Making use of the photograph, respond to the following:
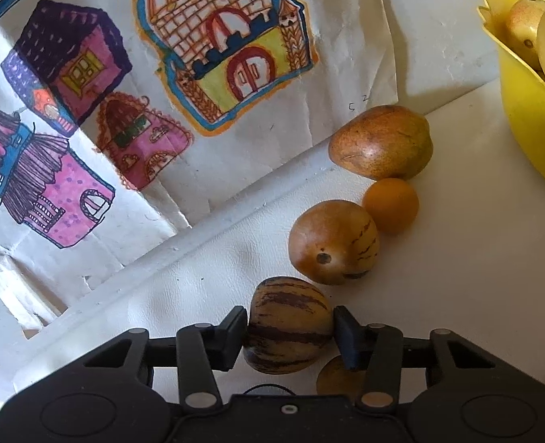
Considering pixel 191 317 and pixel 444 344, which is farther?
pixel 191 317

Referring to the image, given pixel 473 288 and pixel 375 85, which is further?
pixel 375 85

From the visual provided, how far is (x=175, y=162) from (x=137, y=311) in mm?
133

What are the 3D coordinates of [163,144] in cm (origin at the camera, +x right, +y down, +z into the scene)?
(-6.1, -4.3, 15.7)

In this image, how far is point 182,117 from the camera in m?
0.15

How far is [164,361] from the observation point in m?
0.09

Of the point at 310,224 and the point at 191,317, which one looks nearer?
the point at 310,224

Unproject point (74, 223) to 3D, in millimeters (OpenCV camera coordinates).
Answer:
(-131, -1, 168)

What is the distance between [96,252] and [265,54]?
169 millimetres

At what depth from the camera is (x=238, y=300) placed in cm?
19.6

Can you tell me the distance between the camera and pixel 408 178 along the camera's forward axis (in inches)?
6.95

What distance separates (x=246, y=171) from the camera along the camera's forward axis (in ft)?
0.63

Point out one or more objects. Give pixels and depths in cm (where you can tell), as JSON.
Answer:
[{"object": "yellow bowl", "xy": [543, 133]}, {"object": "striped fruit", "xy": [288, 324], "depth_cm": 11.6}, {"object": "white table", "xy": [467, 265], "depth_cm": 14.8}, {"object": "brown fruit", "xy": [333, 243], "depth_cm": 15.0}]

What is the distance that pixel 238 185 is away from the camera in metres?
0.20

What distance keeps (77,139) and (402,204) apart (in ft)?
0.60

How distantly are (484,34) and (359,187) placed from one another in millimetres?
178

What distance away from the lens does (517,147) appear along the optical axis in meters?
0.17

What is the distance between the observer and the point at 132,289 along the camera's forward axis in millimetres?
234
